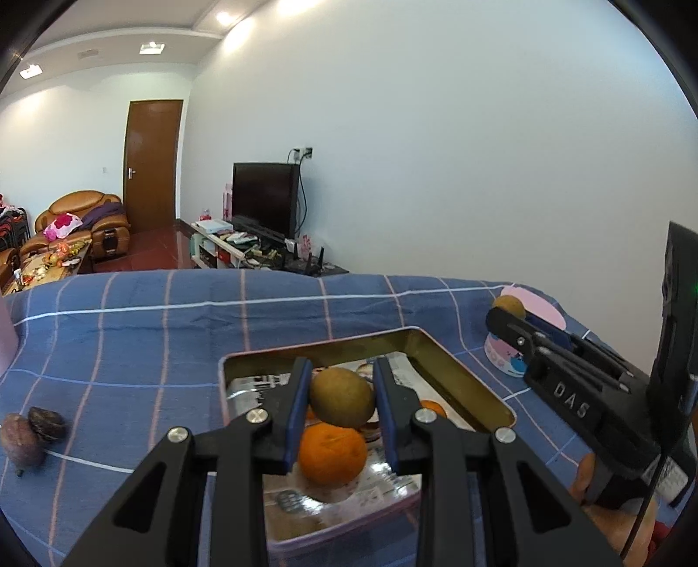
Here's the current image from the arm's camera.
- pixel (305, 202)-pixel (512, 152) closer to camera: pixel (512, 152)
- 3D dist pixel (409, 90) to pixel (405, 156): 0.35 m
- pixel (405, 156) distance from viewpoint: 1.06 m
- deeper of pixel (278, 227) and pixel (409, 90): pixel (278, 227)
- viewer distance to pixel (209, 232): 1.79 m
